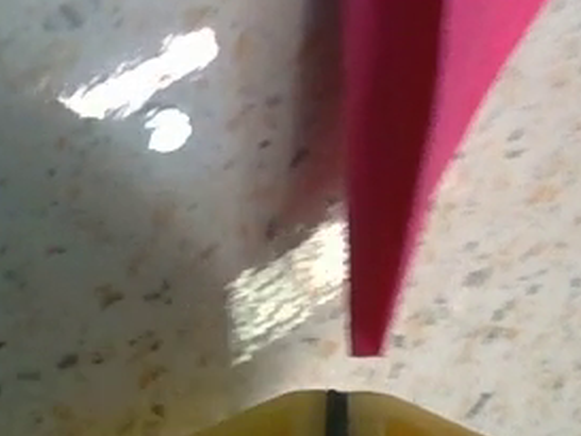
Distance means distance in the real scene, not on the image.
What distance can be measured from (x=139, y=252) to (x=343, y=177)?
1.02 inches

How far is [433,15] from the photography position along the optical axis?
3.20 inches

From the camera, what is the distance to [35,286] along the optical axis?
7.5 cm

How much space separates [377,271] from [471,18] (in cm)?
3.0

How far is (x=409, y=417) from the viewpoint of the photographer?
84 millimetres

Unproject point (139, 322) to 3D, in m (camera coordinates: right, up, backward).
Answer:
(-0.015, -0.010, -0.085)

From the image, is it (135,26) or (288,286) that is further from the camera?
(288,286)

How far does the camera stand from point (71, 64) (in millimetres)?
68

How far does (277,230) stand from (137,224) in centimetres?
1.8

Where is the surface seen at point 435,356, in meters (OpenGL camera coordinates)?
(0.021, -0.020, -0.124)

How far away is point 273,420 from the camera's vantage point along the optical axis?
0.276ft

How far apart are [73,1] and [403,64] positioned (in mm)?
33

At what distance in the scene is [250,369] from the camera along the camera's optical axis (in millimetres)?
99

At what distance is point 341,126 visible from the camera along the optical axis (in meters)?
0.091

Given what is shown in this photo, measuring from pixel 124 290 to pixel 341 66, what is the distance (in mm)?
32

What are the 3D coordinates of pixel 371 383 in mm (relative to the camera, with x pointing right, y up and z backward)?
(11, -23, -117)

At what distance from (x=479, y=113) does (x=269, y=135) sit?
0.034 m

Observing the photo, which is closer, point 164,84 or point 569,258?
point 164,84

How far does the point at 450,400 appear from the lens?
0.133 metres

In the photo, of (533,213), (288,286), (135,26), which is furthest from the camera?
(533,213)

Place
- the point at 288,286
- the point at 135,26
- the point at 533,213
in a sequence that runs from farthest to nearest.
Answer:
the point at 533,213 → the point at 288,286 → the point at 135,26

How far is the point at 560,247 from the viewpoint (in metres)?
0.135

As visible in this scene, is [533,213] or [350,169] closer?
[350,169]
